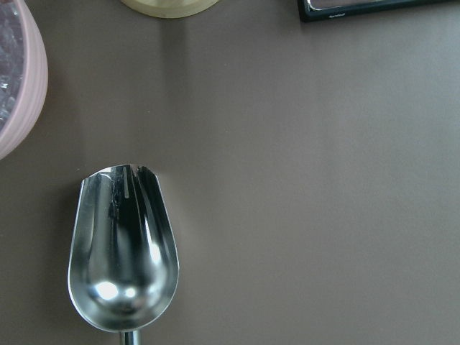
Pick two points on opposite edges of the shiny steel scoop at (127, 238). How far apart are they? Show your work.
True span ≈ 15.0 cm
Opposite edges: (116, 331), (136, 166)
Span in the image = √((136 - 116)² + (331 - 166)²) = 166 px
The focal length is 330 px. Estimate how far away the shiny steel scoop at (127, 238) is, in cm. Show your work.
Depth = focal length · true span / span in the image = 330 · 15.0 / 166 = 29.8 cm
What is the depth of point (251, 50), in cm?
33.3
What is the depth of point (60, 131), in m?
0.326
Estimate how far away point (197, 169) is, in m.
0.334
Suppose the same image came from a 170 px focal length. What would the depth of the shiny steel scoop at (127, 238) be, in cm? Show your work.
Depth = focal length · true span / span in the image = 170 · 15.0 / 166 = 15.4 cm
